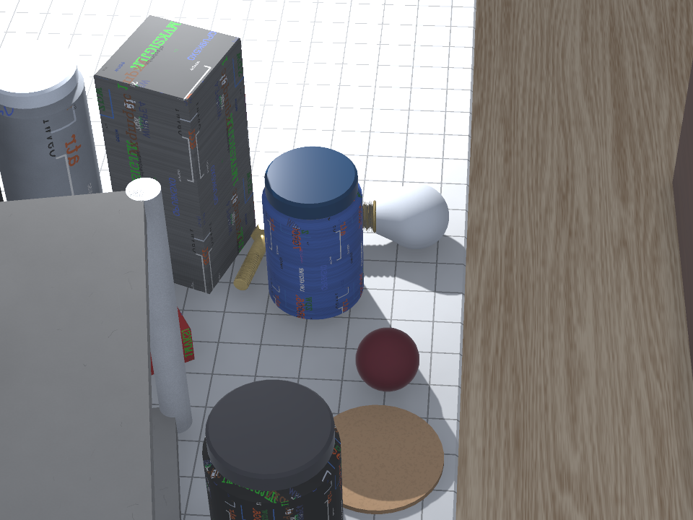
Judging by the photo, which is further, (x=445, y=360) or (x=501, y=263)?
(x=501, y=263)

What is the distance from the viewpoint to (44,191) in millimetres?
1189

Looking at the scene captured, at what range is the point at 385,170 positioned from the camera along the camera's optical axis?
4.177 feet

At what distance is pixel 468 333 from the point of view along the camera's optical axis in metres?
2.066

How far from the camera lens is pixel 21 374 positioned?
2.721 feet

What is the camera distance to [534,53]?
2.509m

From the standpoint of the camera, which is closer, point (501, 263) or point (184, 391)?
point (184, 391)

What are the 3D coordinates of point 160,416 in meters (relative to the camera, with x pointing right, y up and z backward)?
(-0.127, -0.107, -1.065)

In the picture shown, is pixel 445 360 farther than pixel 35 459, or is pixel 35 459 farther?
pixel 445 360

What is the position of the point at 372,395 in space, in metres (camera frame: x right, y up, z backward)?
(0.018, -0.095, -1.098)

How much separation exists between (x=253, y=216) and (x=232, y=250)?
3.7 cm

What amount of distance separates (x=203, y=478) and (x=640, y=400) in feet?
3.414

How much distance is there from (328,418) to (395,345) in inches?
6.60

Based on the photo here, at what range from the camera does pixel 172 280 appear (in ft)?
3.232

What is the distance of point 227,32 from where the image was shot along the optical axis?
1416 mm

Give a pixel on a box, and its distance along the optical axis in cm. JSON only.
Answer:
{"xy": [183, 139], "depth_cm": 107.3}

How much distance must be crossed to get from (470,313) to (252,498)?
1217 mm

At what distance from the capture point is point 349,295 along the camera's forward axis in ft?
3.746

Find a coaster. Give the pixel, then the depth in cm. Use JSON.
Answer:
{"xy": [387, 458], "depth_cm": 105.1}
